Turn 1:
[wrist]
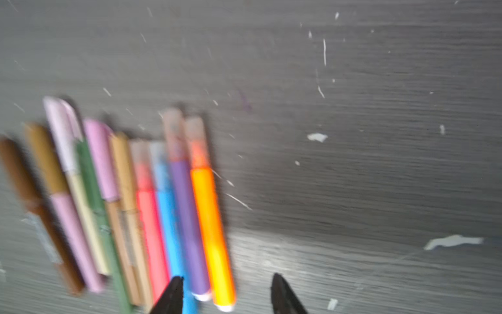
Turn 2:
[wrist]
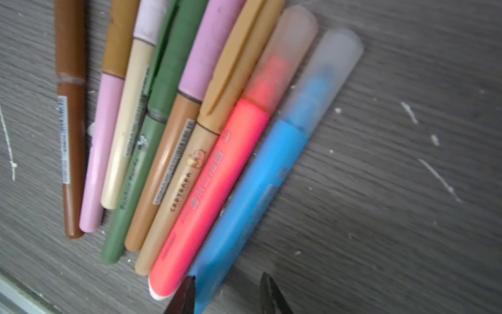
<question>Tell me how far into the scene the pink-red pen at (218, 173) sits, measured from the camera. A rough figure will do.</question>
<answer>Roughly 9 centimeters</answer>
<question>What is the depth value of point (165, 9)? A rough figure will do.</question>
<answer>Roughly 10 centimeters</answer>
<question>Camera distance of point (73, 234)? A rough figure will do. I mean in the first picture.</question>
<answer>Roughly 16 centimeters</answer>
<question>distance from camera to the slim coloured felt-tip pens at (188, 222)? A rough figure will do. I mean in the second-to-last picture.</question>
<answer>Roughly 16 centimeters</answer>
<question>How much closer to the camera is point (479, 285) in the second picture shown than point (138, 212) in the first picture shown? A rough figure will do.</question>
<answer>7 centimeters</answer>
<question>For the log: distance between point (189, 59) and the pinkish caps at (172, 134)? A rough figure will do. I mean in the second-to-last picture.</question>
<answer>Roughly 6 centimeters</answer>
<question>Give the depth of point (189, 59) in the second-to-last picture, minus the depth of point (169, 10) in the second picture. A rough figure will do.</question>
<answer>8 centimeters</answer>
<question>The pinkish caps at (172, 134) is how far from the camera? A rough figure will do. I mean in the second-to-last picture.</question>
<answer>Roughly 16 centimeters</answer>
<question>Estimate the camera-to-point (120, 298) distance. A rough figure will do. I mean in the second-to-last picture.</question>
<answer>Roughly 16 centimeters</answer>
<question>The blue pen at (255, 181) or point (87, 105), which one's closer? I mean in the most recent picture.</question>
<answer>The blue pen at (255, 181)</answer>
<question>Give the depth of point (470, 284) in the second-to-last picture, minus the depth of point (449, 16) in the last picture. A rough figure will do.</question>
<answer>7 centimeters</answer>
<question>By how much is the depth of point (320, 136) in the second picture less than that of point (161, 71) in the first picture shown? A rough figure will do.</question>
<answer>7 centimeters</answer>
